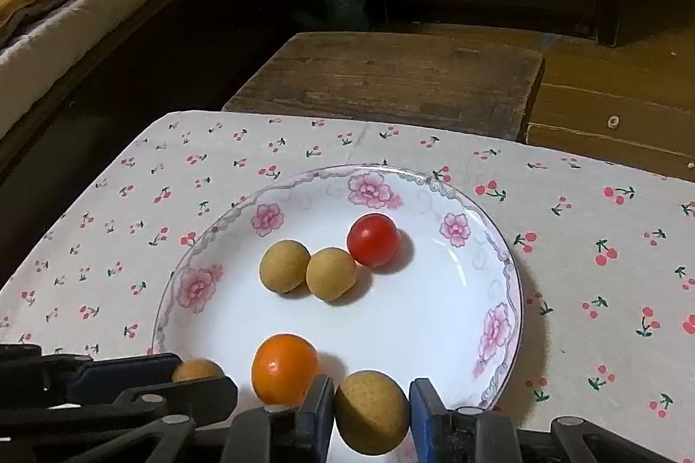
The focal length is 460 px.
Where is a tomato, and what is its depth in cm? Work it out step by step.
Pixel: (372, 239)
Endpoints: (346, 240), (399, 240)
Apparent span = 399 - 346 = 53 px
Physical span ≈ 2.8 cm
Distance = focal length * physical span / apparent span = 460 * 2.8 / 53 = 24.3 cm
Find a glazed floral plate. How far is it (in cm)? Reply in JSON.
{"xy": [438, 315], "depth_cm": 23.1}
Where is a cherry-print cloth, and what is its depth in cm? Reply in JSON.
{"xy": [680, 310], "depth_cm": 20.7}
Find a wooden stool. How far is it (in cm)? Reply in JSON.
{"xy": [442, 82], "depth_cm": 36.8}
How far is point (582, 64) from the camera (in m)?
0.755
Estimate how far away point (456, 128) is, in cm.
33.0
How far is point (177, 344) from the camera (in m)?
0.230
